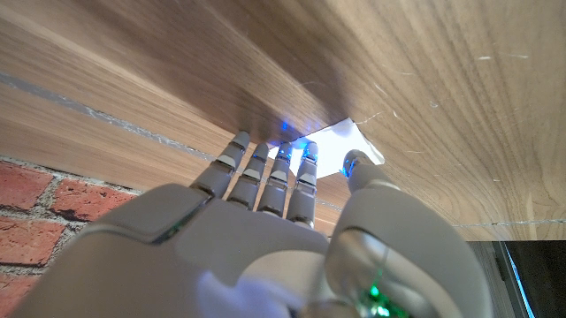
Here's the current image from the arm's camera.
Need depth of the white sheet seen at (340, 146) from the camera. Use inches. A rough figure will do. 8 in from the camera.
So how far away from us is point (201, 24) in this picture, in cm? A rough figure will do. 11 cm or so.
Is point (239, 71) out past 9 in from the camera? no
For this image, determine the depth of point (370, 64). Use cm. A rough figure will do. It's about 12 cm away.
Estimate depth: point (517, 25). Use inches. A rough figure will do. It's about 4 in away.
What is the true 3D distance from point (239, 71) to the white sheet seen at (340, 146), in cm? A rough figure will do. Roughly 11 cm in a straight line.
